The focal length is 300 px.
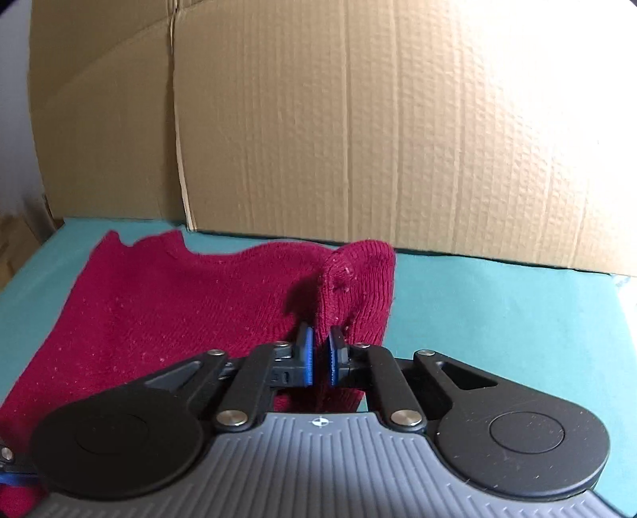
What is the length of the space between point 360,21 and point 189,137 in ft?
0.60

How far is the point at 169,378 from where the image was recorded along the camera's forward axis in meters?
0.07

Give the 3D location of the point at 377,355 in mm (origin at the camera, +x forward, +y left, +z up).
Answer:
(94, -18, -29)

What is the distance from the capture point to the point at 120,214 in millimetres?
305

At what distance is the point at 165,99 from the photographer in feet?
0.72

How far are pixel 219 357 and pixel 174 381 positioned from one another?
16 mm

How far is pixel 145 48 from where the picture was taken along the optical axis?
19.7 cm

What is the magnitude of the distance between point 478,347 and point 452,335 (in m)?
0.03

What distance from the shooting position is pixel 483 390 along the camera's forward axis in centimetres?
6.6

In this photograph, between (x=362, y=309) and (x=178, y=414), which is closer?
(x=178, y=414)

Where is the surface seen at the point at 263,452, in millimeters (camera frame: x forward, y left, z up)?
(49, 12, -36)

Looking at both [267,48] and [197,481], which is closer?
[197,481]

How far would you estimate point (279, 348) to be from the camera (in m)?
0.10

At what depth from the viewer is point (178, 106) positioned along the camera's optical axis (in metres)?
0.23

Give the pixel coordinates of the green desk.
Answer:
(497, 318)

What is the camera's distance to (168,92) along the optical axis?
0.710 ft

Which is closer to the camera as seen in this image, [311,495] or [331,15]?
[311,495]

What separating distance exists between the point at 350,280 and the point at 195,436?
0.12 m
